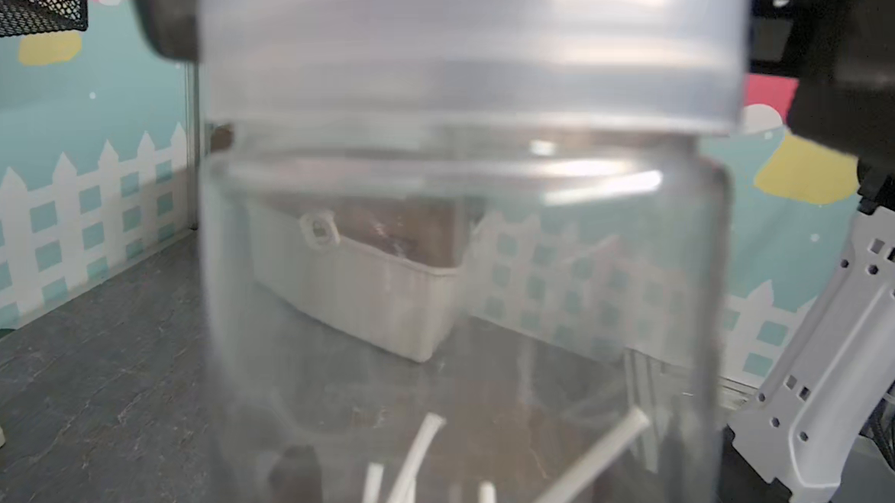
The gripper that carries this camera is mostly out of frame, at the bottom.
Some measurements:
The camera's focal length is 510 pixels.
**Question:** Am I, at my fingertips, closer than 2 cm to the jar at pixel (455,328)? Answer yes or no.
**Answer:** no

